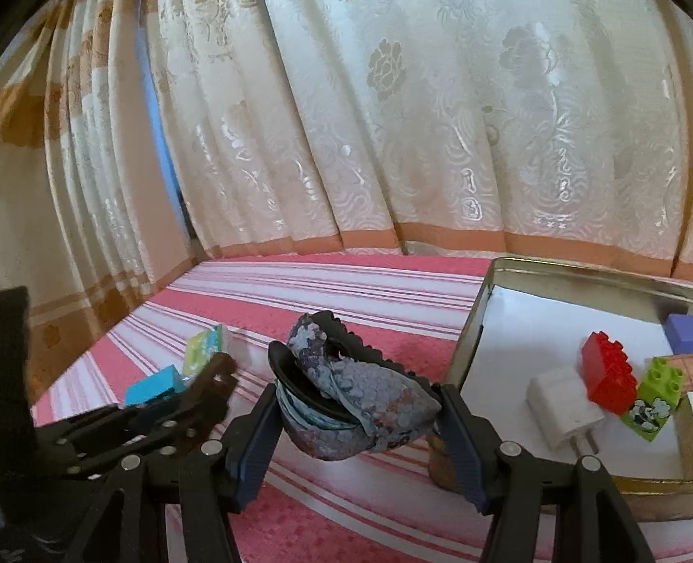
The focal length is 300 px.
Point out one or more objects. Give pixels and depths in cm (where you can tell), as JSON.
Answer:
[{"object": "purple block", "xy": [685, 330]}, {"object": "metal tin", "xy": [471, 318], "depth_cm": 18.3}, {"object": "green brick", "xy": [661, 388]}, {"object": "patterned fabric hair clip", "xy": [356, 400], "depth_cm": 9.4}, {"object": "white charger", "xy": [565, 412], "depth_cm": 12.1}, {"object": "red brick", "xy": [608, 373], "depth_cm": 11.4}]

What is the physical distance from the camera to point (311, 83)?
0.327 m

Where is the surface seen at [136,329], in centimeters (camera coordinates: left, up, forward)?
(37.2, -7.3, 42.1)

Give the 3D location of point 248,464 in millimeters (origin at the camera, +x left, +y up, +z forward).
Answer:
(29, -51, 69)

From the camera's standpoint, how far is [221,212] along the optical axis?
55.3 cm

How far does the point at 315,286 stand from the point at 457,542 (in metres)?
0.336

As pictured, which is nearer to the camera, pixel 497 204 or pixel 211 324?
pixel 497 204

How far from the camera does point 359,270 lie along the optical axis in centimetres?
41.0

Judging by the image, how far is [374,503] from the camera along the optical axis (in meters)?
0.132

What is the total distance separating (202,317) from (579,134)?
1.793 feet

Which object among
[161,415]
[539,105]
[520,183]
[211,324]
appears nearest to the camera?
[161,415]

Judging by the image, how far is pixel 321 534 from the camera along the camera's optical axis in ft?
0.389

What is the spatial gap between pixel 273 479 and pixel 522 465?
16.0 cm

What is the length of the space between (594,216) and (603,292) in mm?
126

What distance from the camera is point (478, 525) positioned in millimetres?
103

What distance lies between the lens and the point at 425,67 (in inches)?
10.53

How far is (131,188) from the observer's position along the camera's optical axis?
476mm

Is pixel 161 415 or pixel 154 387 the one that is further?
pixel 154 387
